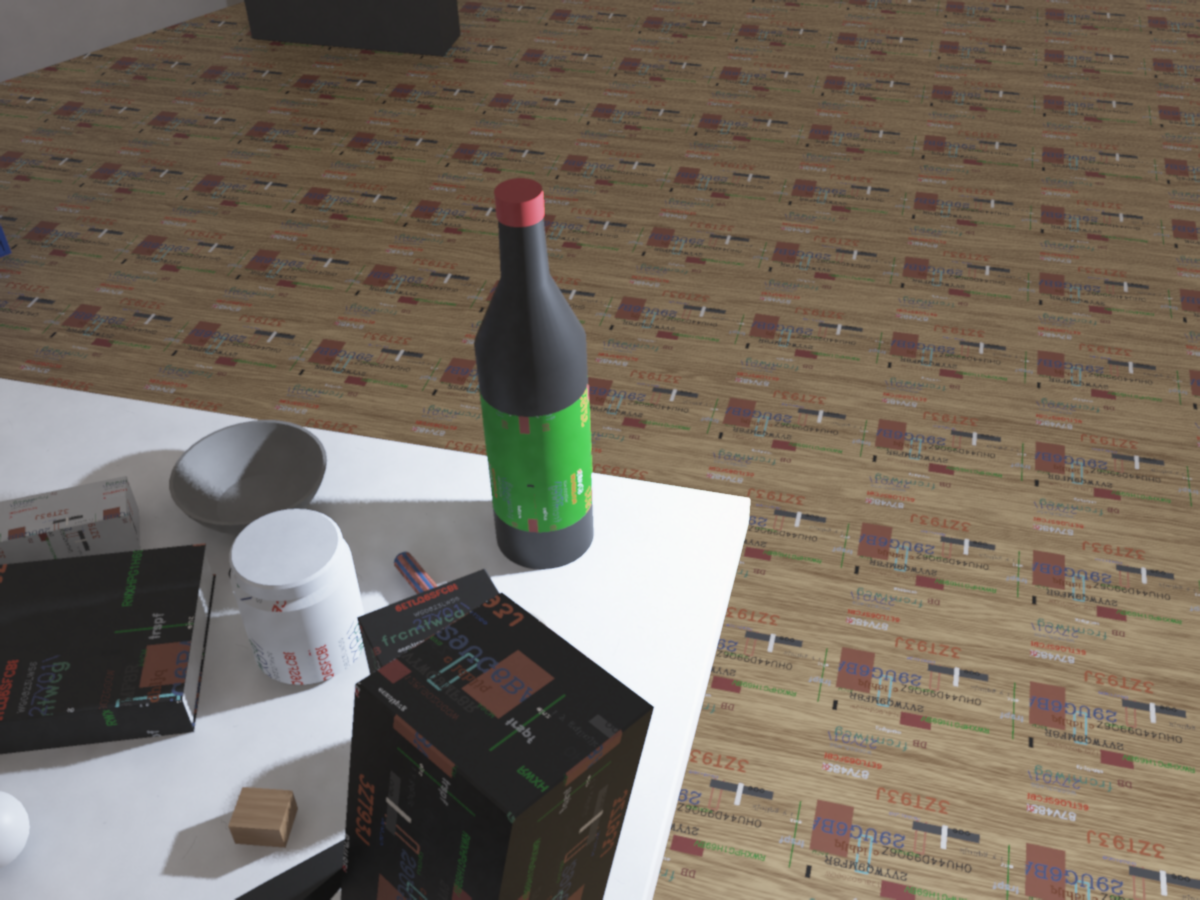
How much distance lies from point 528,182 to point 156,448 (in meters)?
0.46

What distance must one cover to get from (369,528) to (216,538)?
0.12m

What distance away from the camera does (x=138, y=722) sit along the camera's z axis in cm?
85.1

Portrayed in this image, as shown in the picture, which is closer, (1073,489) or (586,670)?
(586,670)

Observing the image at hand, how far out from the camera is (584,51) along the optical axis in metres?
3.21

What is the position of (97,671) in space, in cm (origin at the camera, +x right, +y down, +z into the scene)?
(-33.6, 14.8, 86.3)

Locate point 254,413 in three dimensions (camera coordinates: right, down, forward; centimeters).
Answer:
(-58.6, -6.2, 218.6)

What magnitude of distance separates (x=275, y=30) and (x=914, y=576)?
7.494ft

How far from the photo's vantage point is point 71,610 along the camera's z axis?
904 millimetres

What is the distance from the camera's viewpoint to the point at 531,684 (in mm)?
400

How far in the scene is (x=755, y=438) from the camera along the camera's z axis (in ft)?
6.90

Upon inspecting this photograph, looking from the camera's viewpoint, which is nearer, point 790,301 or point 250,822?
point 250,822

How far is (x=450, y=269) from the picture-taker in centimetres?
249.8

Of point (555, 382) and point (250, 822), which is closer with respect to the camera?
point (250, 822)

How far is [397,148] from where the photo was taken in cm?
286.7

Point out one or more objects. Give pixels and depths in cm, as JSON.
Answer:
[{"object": "bottle", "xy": [534, 396], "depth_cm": 85.7}, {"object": "jar", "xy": [297, 596], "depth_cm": 83.3}]

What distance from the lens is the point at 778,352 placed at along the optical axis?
2272mm

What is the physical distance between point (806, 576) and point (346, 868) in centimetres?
148.2
